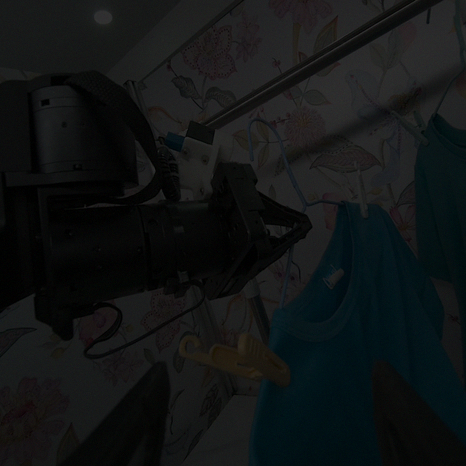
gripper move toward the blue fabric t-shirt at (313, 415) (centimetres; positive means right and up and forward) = [+3.0, -12.1, +6.1]
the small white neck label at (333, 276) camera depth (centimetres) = 28.9
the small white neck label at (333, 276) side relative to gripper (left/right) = right
